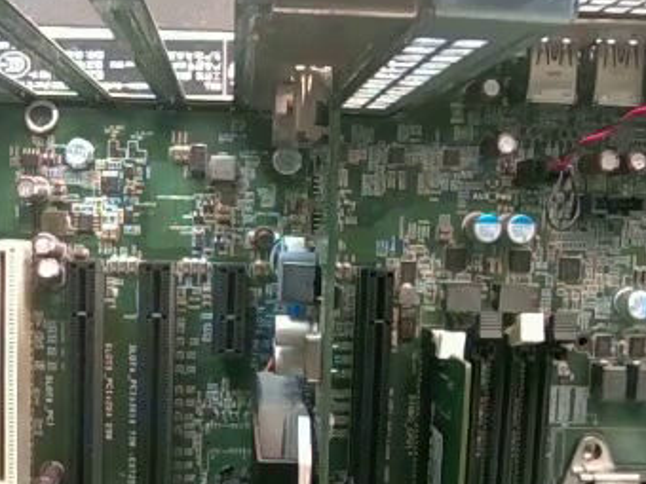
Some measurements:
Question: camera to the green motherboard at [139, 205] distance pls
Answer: 8.2 in

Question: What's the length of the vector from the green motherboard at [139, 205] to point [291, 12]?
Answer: 4.5 in

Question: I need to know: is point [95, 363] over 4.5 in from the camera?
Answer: yes

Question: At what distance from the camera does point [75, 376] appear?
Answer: 8.1 in

